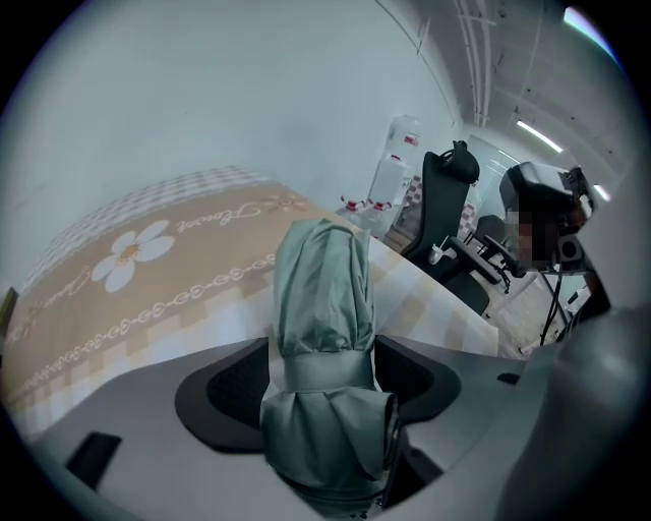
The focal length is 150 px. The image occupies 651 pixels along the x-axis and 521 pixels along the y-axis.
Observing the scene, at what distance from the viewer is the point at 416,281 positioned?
0.211 metres

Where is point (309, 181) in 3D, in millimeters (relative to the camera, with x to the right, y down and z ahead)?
(-95, -507, 923)

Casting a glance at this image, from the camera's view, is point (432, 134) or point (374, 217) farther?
point (432, 134)

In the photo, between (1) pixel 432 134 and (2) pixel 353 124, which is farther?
(1) pixel 432 134

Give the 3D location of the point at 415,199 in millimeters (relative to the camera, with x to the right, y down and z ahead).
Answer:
(1051, -699, 1561)

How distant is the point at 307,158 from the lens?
804mm

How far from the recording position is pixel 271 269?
189 mm

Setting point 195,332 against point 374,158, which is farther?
point 374,158

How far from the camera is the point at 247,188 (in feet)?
1.207

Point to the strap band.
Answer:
(322, 366)

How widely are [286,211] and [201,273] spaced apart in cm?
20.0

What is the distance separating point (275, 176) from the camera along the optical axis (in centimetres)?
74.7

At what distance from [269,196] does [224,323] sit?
30.8cm

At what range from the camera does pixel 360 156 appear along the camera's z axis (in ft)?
3.446

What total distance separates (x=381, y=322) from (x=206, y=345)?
0.576 ft

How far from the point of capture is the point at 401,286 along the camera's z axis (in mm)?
200

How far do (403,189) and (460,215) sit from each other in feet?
2.460

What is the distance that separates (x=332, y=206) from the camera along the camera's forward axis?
3.961 ft
